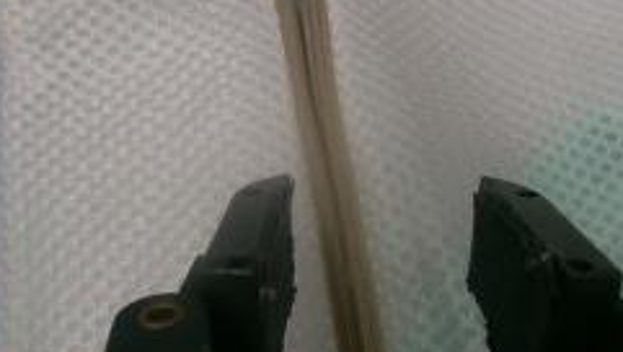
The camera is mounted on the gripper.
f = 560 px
Q1. closest to cam between the spot at x=352, y=296 and the spot at x=120, y=1?
A1. The spot at x=352, y=296 is in front.

Q2. Check which of the spot at x=311, y=324 and the spot at x=246, y=337 is farther from the camera.
A2. I'd go with the spot at x=311, y=324.

Q3. Which is closer to the camera if you compare the spot at x=368, y=257 and the spot at x=104, y=1?
A3. Looks like the spot at x=368, y=257.

